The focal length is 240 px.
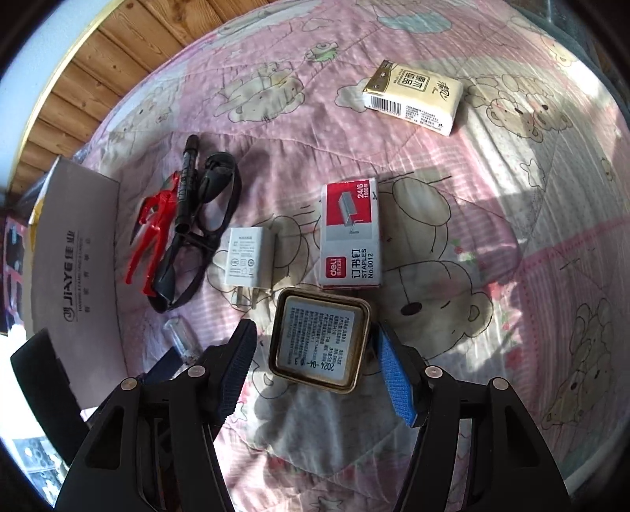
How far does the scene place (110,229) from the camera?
0.250m

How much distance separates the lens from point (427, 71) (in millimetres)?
141

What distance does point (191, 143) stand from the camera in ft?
0.691

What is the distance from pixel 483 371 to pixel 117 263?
0.394m

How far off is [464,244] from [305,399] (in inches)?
6.08

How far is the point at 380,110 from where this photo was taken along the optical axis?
16.9 centimetres

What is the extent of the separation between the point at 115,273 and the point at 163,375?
0.565 ft

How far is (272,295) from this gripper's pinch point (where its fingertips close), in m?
0.054

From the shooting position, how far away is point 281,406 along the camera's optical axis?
0.157 meters

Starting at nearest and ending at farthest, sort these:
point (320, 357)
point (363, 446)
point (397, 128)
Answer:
point (320, 357), point (363, 446), point (397, 128)

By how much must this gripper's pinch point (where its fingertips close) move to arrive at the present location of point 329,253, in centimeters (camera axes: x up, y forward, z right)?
(4.1, 2.1, 1.0)

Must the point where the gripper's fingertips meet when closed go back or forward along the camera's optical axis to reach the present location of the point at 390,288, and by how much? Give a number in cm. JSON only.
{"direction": "forward", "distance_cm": 2.1}

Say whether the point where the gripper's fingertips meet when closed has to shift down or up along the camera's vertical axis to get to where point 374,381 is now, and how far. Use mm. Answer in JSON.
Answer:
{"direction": "down", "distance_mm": 43}

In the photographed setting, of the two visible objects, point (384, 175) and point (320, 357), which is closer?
point (320, 357)

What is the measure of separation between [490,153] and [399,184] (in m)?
0.088

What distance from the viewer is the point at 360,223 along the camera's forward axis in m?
0.146

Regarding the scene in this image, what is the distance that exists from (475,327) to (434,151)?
0.430 feet

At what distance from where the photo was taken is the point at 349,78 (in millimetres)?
187

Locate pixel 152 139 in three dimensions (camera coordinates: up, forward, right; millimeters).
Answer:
(175, 262, -229)

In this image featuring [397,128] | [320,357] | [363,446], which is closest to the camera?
[320,357]

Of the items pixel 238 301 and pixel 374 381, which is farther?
pixel 238 301

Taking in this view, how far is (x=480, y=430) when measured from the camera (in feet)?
0.166

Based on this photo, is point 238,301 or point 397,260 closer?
point 397,260

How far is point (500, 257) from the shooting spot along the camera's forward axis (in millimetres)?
131

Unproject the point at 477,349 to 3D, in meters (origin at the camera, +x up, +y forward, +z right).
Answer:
(-0.059, 0.127, 0.111)

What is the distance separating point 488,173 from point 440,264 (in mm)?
85

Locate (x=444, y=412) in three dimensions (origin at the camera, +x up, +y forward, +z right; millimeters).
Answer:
(-44, 53, 39)
